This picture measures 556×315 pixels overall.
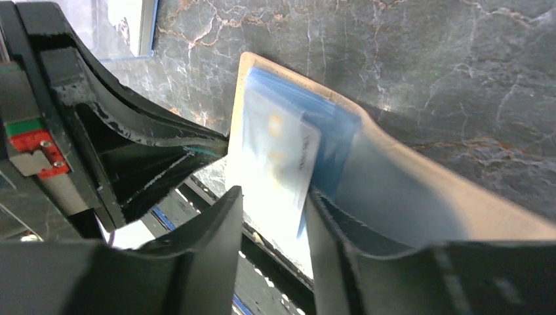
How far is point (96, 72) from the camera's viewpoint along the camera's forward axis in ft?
0.368

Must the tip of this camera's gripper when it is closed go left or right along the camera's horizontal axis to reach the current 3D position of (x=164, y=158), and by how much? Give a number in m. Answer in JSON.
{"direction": "left", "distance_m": 0.061}

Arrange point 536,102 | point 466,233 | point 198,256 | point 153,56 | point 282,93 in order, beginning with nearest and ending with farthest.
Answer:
point 198,256 → point 536,102 → point 466,233 → point 282,93 → point 153,56

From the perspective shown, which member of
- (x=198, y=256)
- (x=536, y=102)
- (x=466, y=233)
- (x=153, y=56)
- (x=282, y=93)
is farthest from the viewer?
(x=153, y=56)

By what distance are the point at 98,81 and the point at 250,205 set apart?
0.366ft

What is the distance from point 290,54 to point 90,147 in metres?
0.096

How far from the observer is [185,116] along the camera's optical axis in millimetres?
231

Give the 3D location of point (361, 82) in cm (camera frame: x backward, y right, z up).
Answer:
(-12.0, 3.6, 3.2)

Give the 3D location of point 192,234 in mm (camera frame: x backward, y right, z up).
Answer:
(-83, -25, -22)

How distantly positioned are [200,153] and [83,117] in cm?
8.2

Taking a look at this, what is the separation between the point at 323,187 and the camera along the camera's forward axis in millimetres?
137

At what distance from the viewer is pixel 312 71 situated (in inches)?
5.31

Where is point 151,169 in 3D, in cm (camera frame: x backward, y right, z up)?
(-15.3, -6.8, -0.6)

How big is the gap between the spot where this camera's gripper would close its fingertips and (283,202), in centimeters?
1.4

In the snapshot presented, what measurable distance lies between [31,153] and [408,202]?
12.8 cm

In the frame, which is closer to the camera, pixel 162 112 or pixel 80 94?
pixel 80 94

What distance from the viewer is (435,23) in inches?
3.76

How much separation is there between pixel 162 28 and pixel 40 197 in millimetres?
171

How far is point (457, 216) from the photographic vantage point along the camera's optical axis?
0.346 feet

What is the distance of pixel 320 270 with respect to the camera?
0.094 m

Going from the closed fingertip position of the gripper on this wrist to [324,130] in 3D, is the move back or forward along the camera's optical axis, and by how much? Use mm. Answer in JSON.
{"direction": "back", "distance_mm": 23}

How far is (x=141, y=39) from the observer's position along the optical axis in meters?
0.220

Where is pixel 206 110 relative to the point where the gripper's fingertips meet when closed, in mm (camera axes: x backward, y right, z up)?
(-57, -50, 52)

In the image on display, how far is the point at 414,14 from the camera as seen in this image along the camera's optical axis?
0.325 feet

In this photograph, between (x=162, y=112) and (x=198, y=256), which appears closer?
(x=198, y=256)

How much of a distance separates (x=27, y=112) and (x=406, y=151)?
125mm

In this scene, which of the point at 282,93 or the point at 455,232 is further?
the point at 282,93
